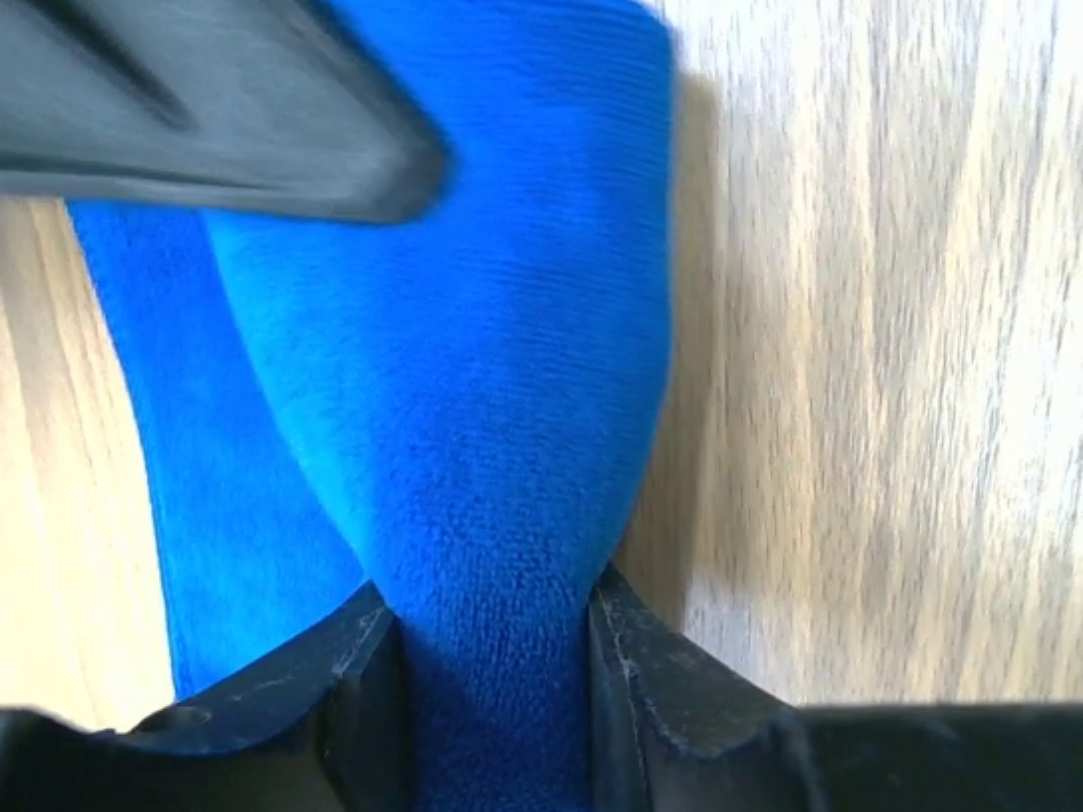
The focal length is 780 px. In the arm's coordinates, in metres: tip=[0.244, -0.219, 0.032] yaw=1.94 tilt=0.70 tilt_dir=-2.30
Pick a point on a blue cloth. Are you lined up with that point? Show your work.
Blue cloth: pixel (413, 406)
Spot straight below the gripper: (543, 532)
Offset right in the image ≈ -0.001 m
Offset up in the image ≈ 0.036 m
Image right, in the arm's axes = (cos(yaw), sin(yaw)) = (cos(1.94), sin(1.94)) = (-0.361, 0.933)
Image up, in the arm's axes = (-sin(yaw), cos(yaw)) = (-0.933, -0.361)
Move = offset right × image right + offset up × image up = -0.001 × (-0.361, 0.933) + 0.036 × (-0.933, -0.361) = (-0.033, -0.014) m
Target = tip + move = (0.244, -0.219) + (-0.033, -0.014) = (0.211, -0.233) m
Distance to move = √((-0.033)² + (-0.014)²) = 0.036 m
Lined up (within 0.02 m)? 0.036 ≥ 0.02, so no
